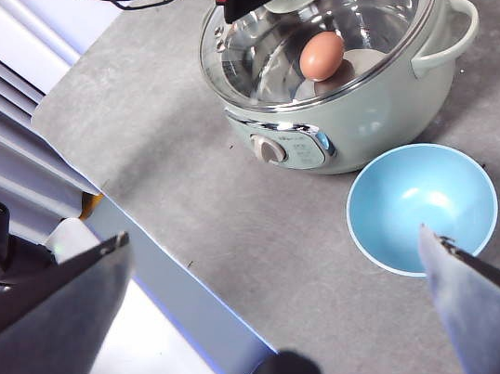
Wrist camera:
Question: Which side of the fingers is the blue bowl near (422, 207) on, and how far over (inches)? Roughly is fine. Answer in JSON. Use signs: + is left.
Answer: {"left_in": -5}

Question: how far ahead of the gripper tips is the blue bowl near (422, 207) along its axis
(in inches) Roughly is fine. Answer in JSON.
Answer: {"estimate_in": 9}

